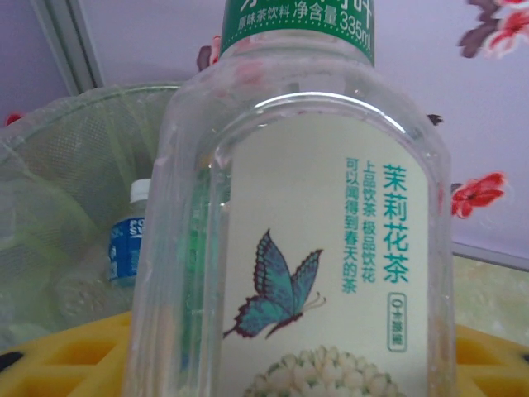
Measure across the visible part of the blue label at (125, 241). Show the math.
True size ~ 4.6 cm
Opposite edges: (121, 277), (128, 219)
Size in the image = sqrt((128 - 121)**2 + (277 - 219)**2) = 58 px
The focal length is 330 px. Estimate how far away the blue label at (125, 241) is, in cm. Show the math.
Distance from the camera = focal length * true size / size in the image = 330 * 4.6 / 58 = 26.2 cm
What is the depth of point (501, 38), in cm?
33.5
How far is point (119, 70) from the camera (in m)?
0.45
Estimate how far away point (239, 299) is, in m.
0.05
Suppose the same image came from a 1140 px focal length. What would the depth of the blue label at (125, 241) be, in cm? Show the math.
Distance from the camera = focal length * true size / size in the image = 1140 * 4.6 / 58 = 90.4 cm
